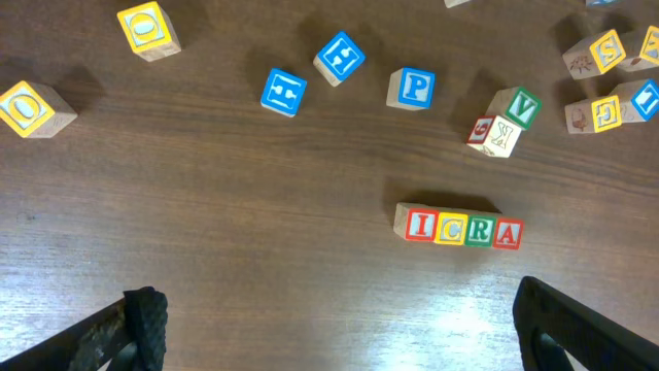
Q1. Going by the picture from the wrist, should the gripper shift up or shift down to point at the blue cube at pixel (284, 86)?
A1. up

Q2. What's the range from the camera to the blue cube at pixel (284, 86)?
A2. about 27.0 cm

Q3. Which way to the blue cube at pixel (284, 86) from the tool tip, left or right?
A3. left

